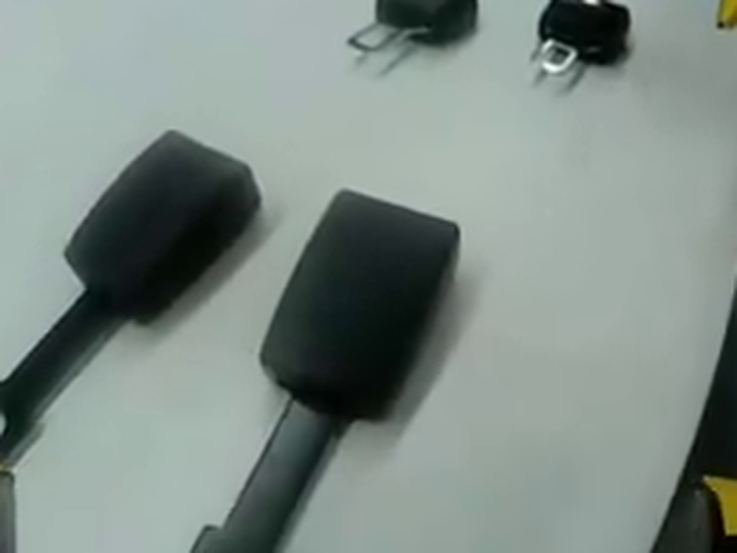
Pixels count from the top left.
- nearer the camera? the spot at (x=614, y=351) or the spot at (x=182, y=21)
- the spot at (x=614, y=351)
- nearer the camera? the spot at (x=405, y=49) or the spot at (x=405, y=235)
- the spot at (x=405, y=235)
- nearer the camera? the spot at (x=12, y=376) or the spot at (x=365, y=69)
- the spot at (x=12, y=376)
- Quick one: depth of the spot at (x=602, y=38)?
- 31.2 cm
